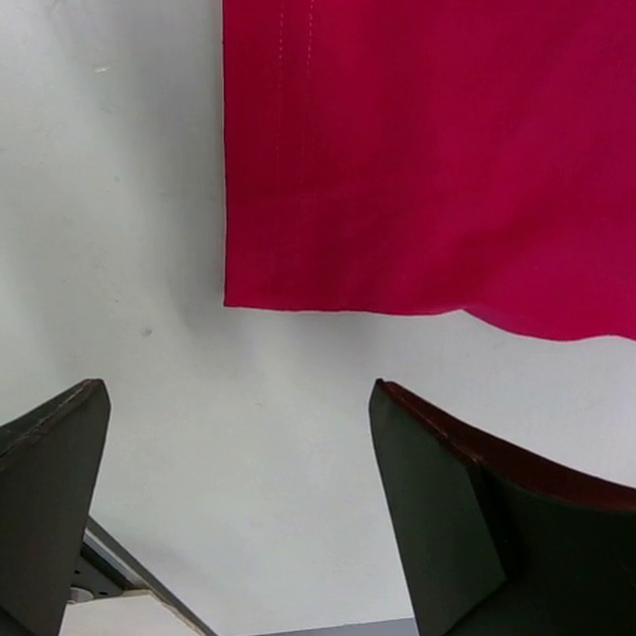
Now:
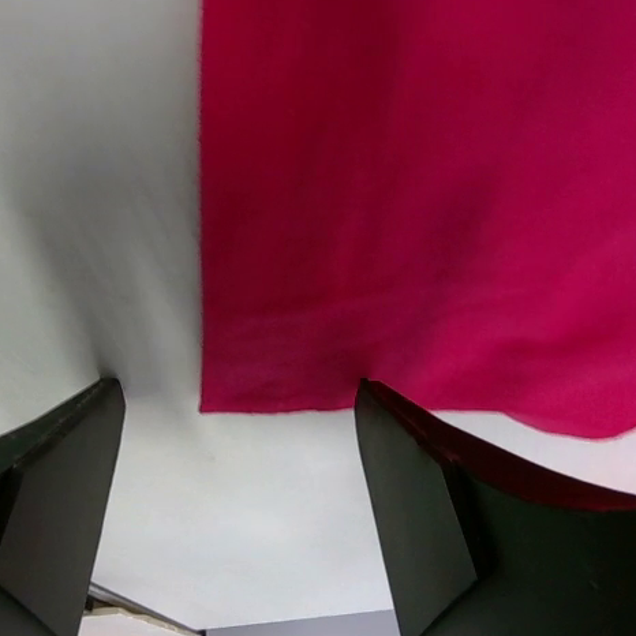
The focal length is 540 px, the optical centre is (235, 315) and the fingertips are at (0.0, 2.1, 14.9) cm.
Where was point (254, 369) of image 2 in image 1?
[266, 261]
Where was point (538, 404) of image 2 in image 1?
[496, 299]
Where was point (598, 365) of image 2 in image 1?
[539, 256]
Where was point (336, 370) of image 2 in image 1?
[331, 265]
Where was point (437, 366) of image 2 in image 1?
[410, 261]
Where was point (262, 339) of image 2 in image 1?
[271, 229]
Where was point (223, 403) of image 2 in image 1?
[242, 297]
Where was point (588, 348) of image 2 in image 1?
[526, 238]
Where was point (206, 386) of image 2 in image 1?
[229, 278]
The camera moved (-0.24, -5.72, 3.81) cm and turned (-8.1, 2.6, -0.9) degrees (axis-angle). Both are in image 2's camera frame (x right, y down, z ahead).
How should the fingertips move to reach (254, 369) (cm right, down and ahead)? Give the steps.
In image 1: (266, 261)
Lens distortion: small
With the camera's turn undone = (266, 261) rotated by (8.1, -2.6, 0.9) degrees = (243, 183)
Parallax in y = 183 - 369 = -186 px
Pixels from centre = 183 - 315 = -132 px
Depth = (focal length * move down - pixels from centre * move ahead) / parallax = (540 * (-5.72) - (-132) * 3.81) / (-186) = (-3088.8 - (-502.92)) / (-186) = -2585.88 / (-186) = 13.9 cm
Right of the camera = (x - centre x) * depth / focal length = (254 - 235) * 13.9 / 540 = 0.5 cm
Down from the camera = (y - centre y) * depth / focal length = (369 - 315) * 13.9 / 540 = 1.4 cm
From the fingertips = (right, down, depth) - fingertips = (0.5, 1.4, 13.9) - (0.0, 2.1, 14.9) = (0.5, -0.7, -1.0) cm
Between the fingers? maybe
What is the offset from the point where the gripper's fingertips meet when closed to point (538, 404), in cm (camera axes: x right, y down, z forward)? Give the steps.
In image 1: (496, 299)
Lens distortion: small
With the camera's turn undone = (496, 299) rotated by (8.1, -2.6, 0.9) degrees = (470, 227)
Parallax in y = 227 - 404 = -177 px
Pixels from centre = 227 - 315 = -88 px
Depth = (focal length * move down - pixels from centre * move ahead) / parallax = (540 * (-5.72) - (-88) * 3.81) / (-177) = (-3088.8 - (-335.28)) / (-177) = -2753.52 / (-177) = 15.6 cm
Right of the camera = (x - centre x) * depth / focal length = (538 - 235) * 15.6 / 540 = 8.8 cm
Down from the camera = (y - centre y) * depth / focal length = (404 - 315) * 15.6 / 540 = 2.6 cm
From the fingertips = (right, down, depth) - fingertips = (8.8, 2.6, 15.6) - (0.0, 2.1, 14.9) = (8.8, 0.5, 0.7) cm
Between the fingers? no
